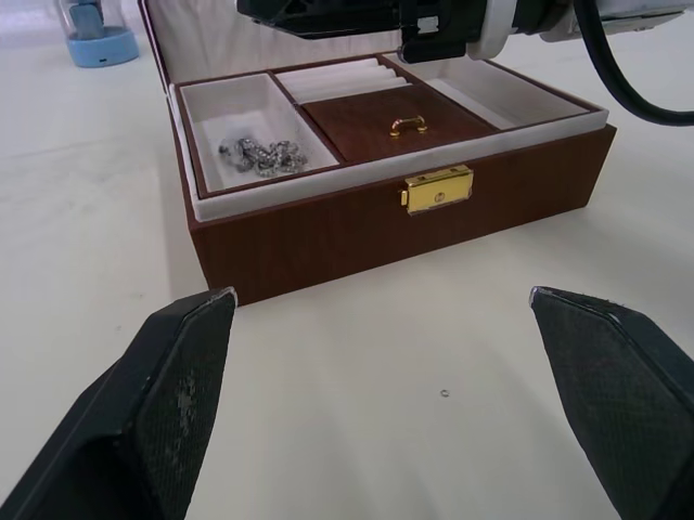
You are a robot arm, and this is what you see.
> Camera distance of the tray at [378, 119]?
223 mm
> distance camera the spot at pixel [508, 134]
209 mm
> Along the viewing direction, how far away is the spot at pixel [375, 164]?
190 mm
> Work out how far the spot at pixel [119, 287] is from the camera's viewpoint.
217 mm
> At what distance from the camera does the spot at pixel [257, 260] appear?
192 mm
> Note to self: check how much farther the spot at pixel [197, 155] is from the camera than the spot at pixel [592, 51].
31 mm
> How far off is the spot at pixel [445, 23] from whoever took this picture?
180 mm
